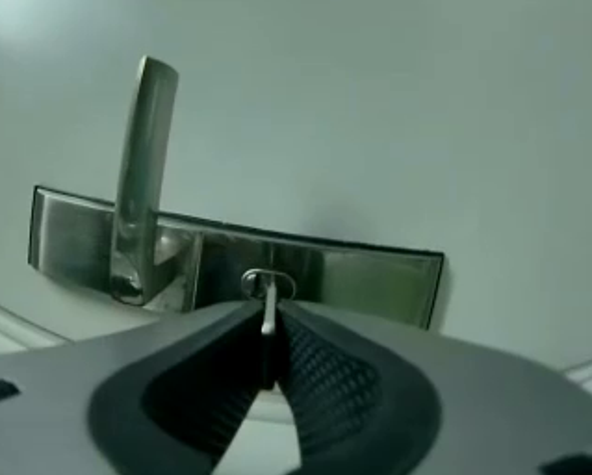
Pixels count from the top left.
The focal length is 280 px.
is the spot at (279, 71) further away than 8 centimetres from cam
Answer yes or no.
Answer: yes
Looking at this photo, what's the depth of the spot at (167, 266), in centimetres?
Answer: 17.6
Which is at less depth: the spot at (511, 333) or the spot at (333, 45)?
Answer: spot at (333, 45)
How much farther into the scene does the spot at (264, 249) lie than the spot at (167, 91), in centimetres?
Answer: 6.5
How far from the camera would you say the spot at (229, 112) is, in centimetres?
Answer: 17.8
